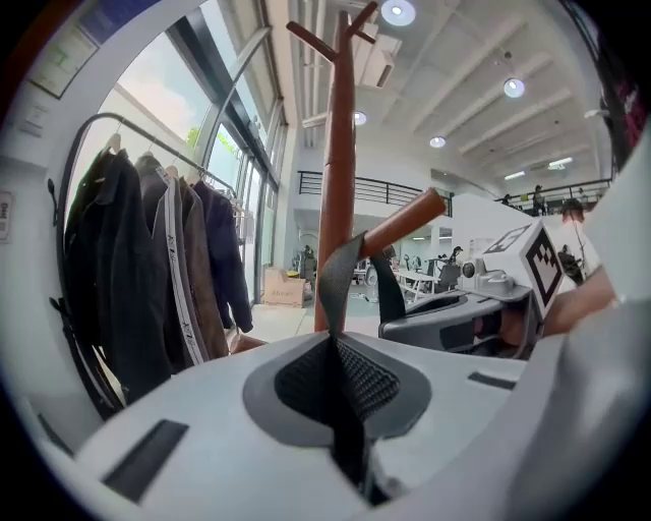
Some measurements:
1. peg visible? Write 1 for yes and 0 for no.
1
